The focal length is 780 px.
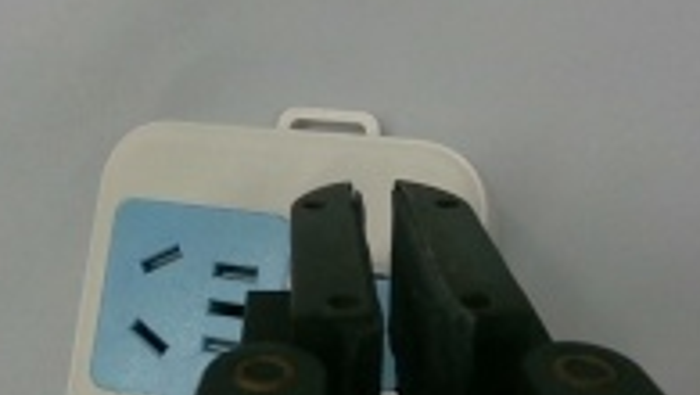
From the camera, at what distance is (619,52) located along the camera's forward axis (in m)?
0.152

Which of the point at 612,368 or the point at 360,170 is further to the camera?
the point at 360,170

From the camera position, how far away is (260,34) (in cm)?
17.2

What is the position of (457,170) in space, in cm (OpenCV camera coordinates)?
(1.6, -0.4, 12.0)

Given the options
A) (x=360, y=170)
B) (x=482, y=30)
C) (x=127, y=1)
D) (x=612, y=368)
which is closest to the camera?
(x=612, y=368)

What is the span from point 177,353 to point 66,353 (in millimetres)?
52

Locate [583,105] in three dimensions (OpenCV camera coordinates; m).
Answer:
(0.045, -0.018, 0.153)

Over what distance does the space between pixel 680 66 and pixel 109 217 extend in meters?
0.110

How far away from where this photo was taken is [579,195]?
0.493 feet

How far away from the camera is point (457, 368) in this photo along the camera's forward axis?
75mm

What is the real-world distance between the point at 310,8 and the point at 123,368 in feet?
0.278

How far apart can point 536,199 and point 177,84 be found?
83 millimetres

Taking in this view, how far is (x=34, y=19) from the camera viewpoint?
7.40 inches

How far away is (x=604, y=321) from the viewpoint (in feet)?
0.478

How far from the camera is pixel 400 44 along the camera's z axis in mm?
163

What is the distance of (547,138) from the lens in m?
0.153

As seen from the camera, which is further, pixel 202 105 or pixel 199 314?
pixel 202 105

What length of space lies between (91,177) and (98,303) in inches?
1.86

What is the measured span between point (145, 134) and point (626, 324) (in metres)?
0.095

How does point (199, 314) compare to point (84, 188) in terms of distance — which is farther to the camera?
point (84, 188)

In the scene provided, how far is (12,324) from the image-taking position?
0.177m

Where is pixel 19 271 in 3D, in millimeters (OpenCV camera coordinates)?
(-77, 17, 178)

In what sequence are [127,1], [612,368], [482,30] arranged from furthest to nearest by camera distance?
[127,1] → [482,30] → [612,368]
